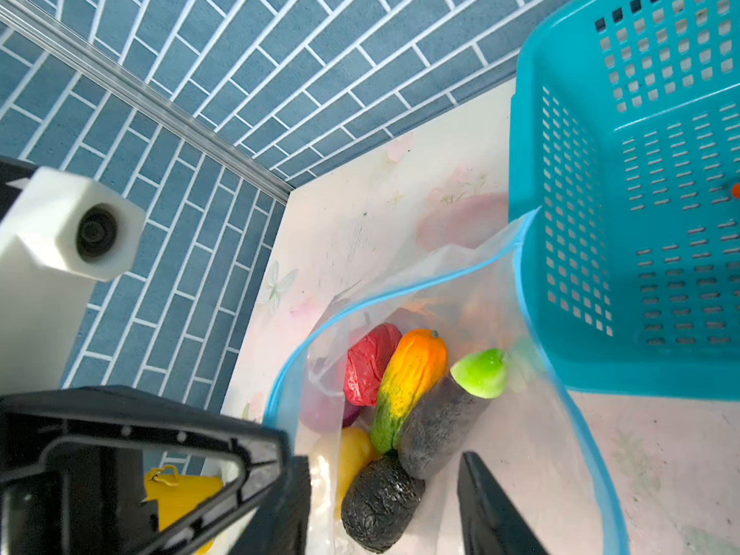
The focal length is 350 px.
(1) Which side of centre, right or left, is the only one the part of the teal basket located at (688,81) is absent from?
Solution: left
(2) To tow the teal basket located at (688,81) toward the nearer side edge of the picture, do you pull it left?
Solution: no
